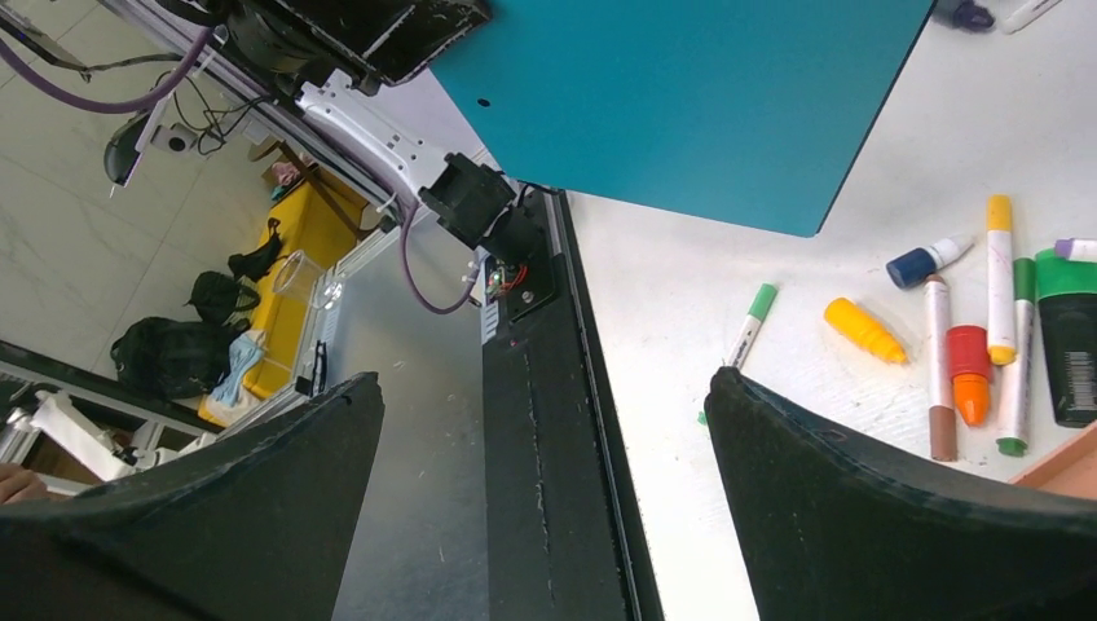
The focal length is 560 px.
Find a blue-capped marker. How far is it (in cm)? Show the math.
Position in the image: (908, 271)
Edges: (892, 279), (973, 238)
Apparent size = √((973 − 892)² + (279 − 238)²) = 91 px
True size ≈ 5.7 cm
Depth = focal length × true size / apparent size = 560 × 5.7 / 91 = 35.1 cm
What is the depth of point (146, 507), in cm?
6.3
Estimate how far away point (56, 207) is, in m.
2.312
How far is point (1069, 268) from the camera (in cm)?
31.4
